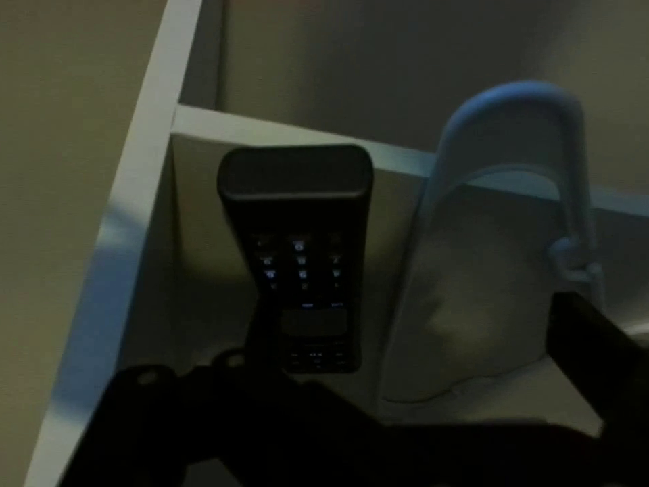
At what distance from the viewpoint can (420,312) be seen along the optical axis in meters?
0.278

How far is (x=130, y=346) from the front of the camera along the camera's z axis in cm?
14.4

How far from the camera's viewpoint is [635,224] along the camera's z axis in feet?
0.691

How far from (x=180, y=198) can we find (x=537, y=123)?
0.422 ft

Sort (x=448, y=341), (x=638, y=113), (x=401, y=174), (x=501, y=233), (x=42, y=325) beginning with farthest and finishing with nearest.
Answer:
1. (x=42, y=325)
2. (x=638, y=113)
3. (x=448, y=341)
4. (x=501, y=233)
5. (x=401, y=174)

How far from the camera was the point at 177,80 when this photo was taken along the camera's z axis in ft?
0.583

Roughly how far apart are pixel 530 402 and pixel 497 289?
0.196 metres

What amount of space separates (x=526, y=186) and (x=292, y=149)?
0.094m

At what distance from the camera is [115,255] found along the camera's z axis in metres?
0.142

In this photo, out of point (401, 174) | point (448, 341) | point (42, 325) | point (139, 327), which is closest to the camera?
point (139, 327)

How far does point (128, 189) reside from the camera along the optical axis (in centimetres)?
15.3

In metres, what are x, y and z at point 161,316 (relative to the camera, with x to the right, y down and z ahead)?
(-0.063, 0.028, 0.193)

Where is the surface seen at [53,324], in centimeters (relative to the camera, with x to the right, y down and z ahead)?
(-25.9, 7.7, 47.4)

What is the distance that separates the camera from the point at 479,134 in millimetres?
157

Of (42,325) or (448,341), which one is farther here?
(42,325)

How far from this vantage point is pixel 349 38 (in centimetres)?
35.0

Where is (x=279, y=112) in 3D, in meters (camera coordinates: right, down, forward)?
(-0.037, -0.108, 0.411)

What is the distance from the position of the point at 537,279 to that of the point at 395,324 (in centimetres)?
7.8

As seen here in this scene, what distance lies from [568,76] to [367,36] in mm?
156

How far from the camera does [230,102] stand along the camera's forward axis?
403 millimetres

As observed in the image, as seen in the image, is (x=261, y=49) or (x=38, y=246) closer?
(x=261, y=49)

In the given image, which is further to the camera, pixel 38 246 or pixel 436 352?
pixel 38 246
